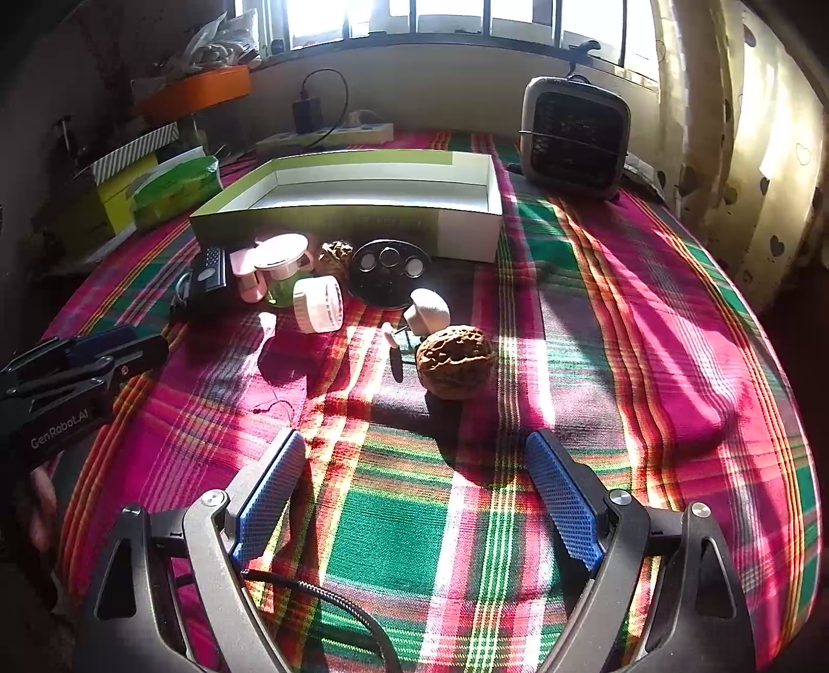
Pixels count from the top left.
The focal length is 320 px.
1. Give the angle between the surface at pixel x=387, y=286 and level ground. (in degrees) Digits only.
35
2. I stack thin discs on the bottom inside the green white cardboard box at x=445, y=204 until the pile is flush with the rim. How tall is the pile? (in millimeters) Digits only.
34
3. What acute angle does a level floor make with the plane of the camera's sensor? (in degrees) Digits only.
43
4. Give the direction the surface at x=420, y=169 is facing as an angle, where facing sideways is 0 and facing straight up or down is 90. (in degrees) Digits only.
5
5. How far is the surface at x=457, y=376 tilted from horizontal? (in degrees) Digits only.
62
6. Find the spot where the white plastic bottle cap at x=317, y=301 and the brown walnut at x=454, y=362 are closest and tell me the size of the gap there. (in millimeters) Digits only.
50
